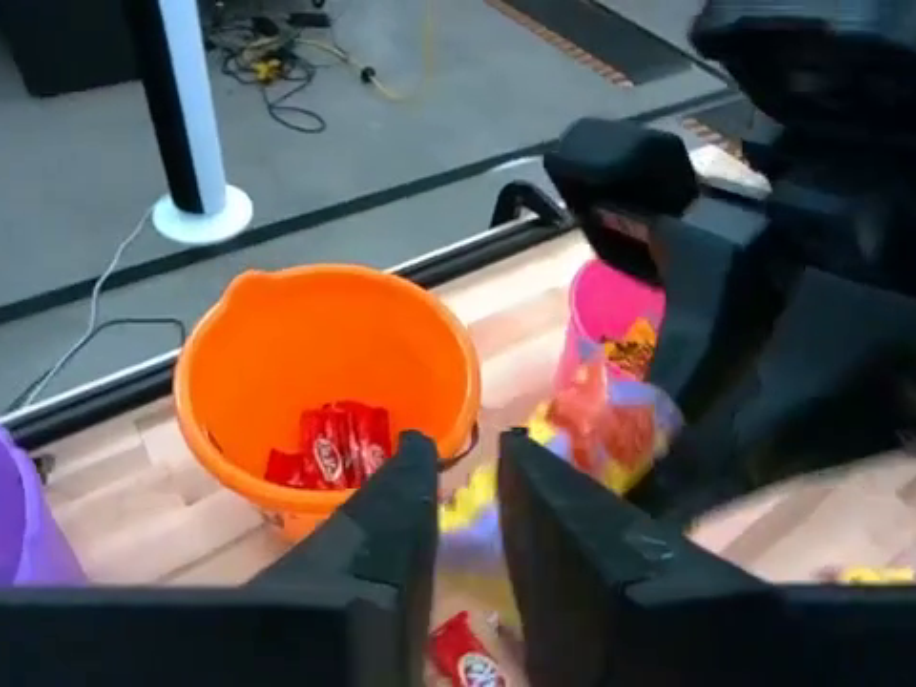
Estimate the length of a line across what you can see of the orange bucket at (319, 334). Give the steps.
Real size ≈ 16.7 cm
Edges: (191, 450), (450, 311)
Size in the image = √((450 − 191)² + (450 − 311)²) = 294 px
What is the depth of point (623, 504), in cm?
7.7
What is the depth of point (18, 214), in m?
1.873
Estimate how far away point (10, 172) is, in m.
2.002
